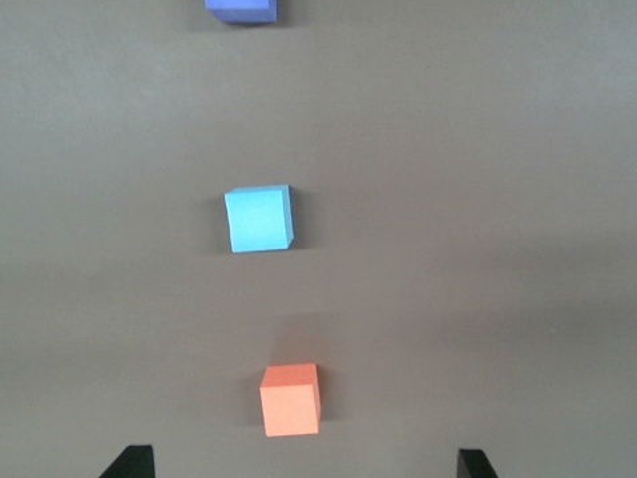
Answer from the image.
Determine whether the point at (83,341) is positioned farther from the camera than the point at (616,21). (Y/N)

Y

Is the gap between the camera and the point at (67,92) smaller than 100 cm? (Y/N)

Y

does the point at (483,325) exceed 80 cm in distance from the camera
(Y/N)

N

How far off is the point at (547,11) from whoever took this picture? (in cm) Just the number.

54.0

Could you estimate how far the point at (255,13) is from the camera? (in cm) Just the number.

51.8

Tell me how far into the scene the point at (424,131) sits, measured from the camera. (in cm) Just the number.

57.0

